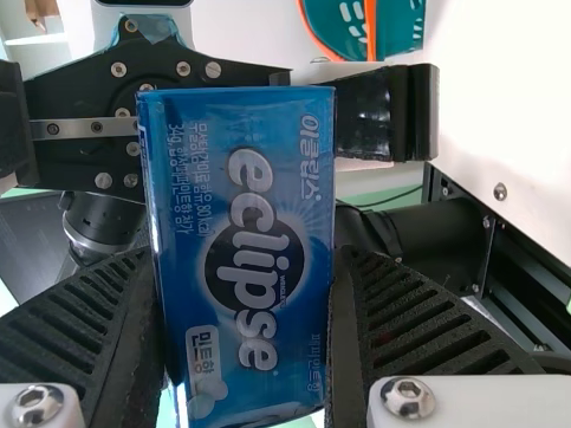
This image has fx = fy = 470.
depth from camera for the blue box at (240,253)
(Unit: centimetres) 9.5 centimetres.
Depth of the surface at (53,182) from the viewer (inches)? 7.1 inches.
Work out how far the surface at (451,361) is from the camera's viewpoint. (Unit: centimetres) 7.6 centimetres.
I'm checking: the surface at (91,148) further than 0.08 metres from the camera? Yep.
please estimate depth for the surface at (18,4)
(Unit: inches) 135.1 inches.
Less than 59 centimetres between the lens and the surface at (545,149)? Yep.
